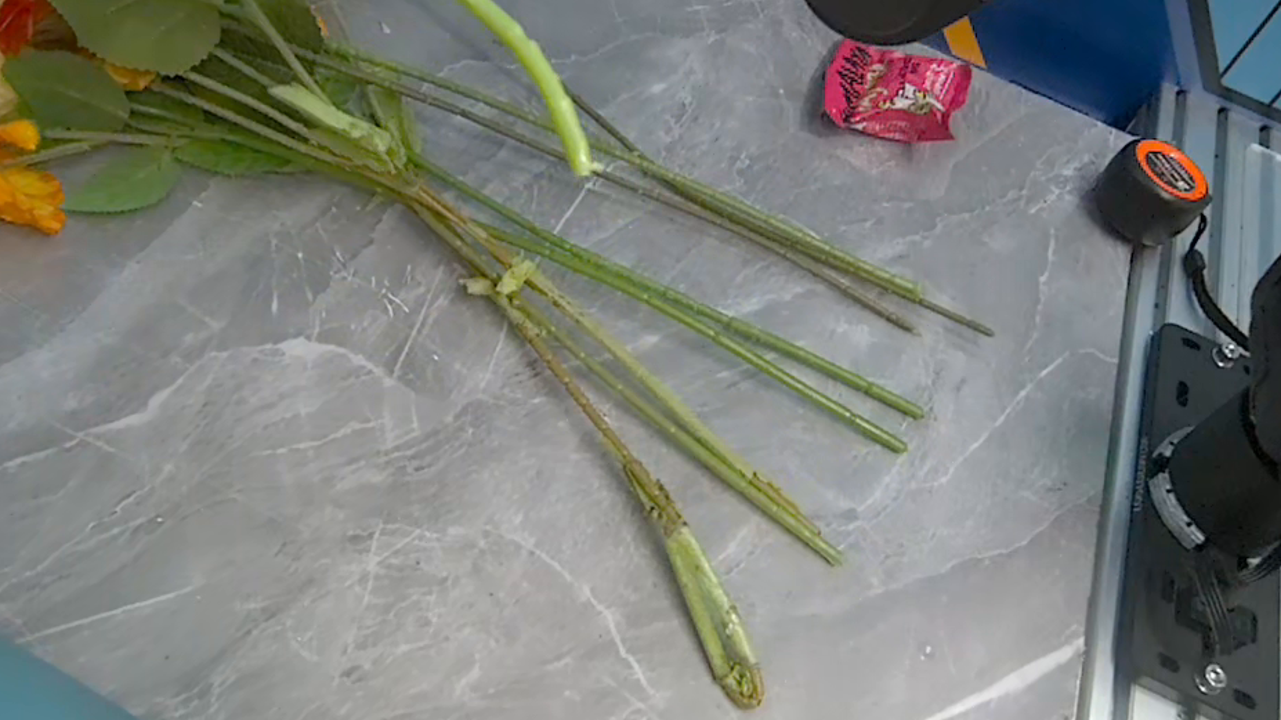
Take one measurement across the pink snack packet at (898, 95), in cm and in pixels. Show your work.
True span ≈ 8.1 cm
Edges: (824, 82), (961, 106)
Apparent span = √((961 − 824)² + (106 − 82)²) = 139 px
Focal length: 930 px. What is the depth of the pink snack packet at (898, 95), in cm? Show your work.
Distance = focal length × true span / apparent span = 930 × 8.1 / 139 = 54.2 cm
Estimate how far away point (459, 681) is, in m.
0.357
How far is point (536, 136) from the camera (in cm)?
50.8
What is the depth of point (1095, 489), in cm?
45.5
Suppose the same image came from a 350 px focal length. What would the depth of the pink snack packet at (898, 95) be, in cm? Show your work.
Distance = focal length × true span / apparent span = 350 × 8.1 / 139 = 20.4 cm
